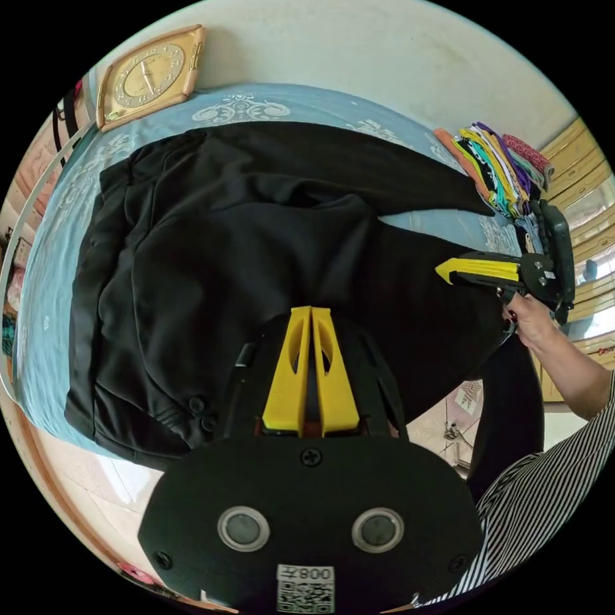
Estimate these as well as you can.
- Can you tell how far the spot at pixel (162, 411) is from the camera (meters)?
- approximately 0.137 m
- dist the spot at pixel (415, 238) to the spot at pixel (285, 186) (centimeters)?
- approximately 21.8 cm
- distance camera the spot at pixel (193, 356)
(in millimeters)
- approximately 164 mm
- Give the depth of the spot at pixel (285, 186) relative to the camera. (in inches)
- approximately 7.7 in
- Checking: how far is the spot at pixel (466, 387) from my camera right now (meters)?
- approximately 0.933 m
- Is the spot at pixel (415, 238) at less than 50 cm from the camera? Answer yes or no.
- yes
